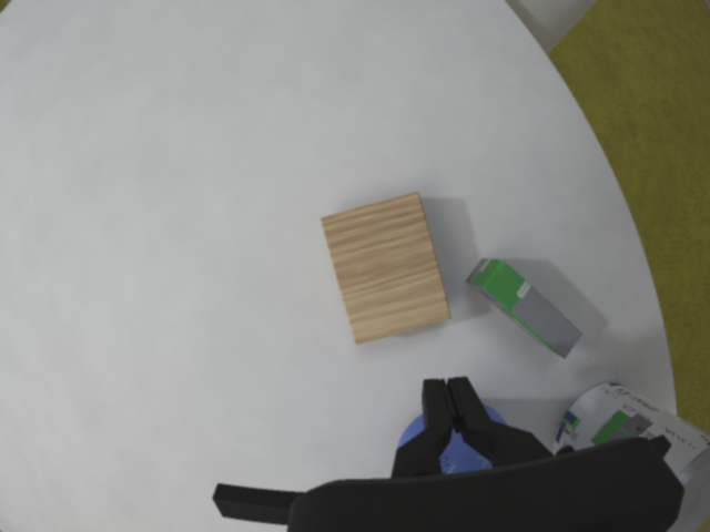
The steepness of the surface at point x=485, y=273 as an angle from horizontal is 90 deg.
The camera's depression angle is 86 deg.
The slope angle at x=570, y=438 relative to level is 90 deg.
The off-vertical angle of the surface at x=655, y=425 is 0 deg.
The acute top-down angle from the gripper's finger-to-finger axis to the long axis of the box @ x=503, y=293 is 38 deg.
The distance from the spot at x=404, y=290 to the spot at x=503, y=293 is 4.8 centimetres.
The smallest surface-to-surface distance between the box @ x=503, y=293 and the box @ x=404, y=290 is 1.7 centimetres.
